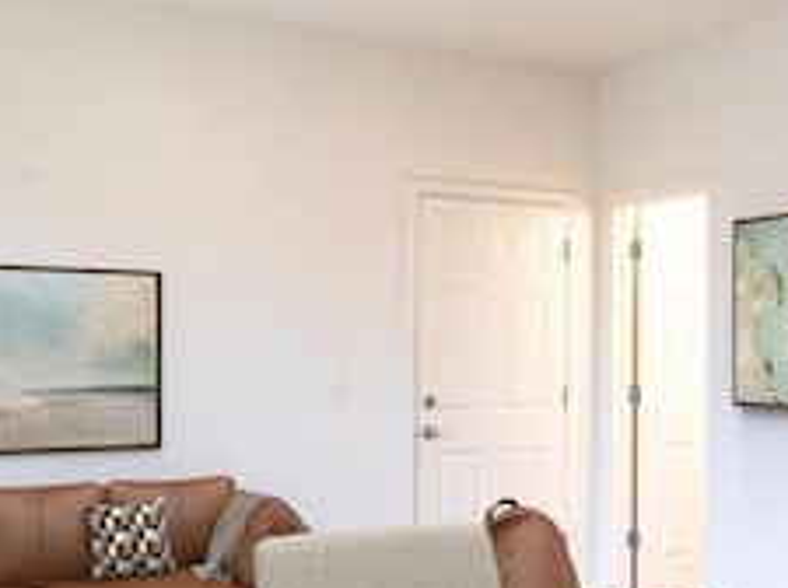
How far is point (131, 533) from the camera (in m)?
4.715
